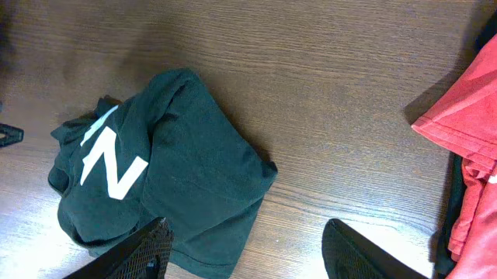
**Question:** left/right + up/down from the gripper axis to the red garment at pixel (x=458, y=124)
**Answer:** 0.237 m to the right; 0.030 m down

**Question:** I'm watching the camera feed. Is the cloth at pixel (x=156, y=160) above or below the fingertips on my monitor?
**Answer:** above

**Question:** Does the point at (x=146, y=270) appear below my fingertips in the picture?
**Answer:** yes

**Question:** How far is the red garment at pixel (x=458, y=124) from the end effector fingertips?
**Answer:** 0.307 m

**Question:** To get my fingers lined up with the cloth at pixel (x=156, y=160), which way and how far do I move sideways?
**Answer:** 0.094 m to the left

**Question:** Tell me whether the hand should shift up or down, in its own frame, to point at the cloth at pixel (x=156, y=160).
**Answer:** down

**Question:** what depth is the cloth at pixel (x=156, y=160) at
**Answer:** 0.262 m

